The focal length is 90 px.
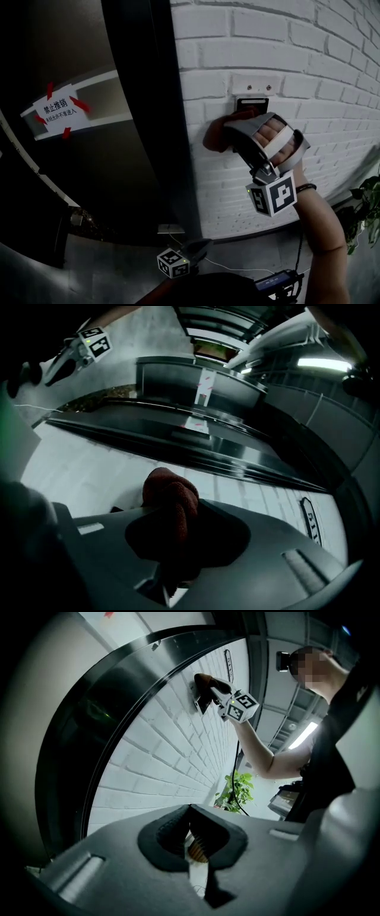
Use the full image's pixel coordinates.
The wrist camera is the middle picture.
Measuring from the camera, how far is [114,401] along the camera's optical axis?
0.965 m

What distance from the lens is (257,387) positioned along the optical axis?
1219mm

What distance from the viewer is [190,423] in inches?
32.43

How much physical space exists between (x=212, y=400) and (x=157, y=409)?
3.865 ft

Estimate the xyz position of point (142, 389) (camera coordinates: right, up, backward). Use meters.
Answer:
(-1.011, 1.441, -1.537)

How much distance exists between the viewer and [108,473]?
0.137 metres

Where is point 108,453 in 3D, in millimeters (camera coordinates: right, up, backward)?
(-189, 7, -166)

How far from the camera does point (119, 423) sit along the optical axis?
0.610 feet

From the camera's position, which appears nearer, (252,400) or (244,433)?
(244,433)

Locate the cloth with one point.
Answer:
[170,487]

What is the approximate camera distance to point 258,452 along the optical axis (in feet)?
0.769

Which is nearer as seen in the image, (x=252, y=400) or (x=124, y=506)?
(x=124, y=506)

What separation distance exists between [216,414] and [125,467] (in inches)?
77.70

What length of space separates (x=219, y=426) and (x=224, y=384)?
111.9cm

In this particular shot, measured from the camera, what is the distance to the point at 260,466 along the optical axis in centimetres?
18.8

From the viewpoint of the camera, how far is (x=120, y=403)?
3.203ft

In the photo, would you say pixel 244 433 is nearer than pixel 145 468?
No

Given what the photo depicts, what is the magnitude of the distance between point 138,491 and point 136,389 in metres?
2.309
